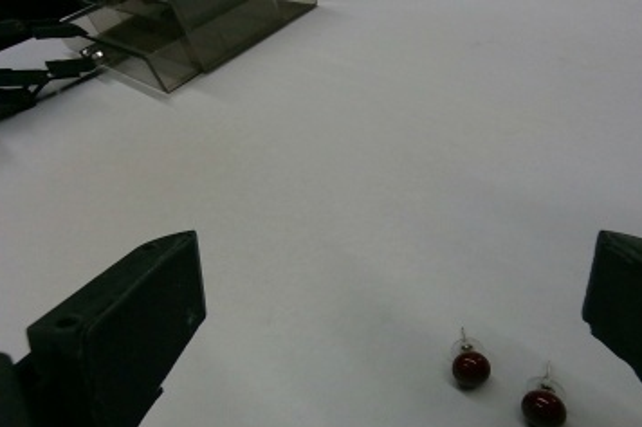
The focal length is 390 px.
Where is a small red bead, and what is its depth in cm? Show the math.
Position in the image: (543, 409)
Edges: (522, 408), (565, 408)
Size in the image = 565 - 522 = 43 px
Actual size ~ 1.2 cm
Depth = focal length * actual size / size in the image = 390 * 1.2 / 43 = 10.9 cm
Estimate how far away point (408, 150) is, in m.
0.206
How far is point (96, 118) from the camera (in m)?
0.307
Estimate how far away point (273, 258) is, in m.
0.174
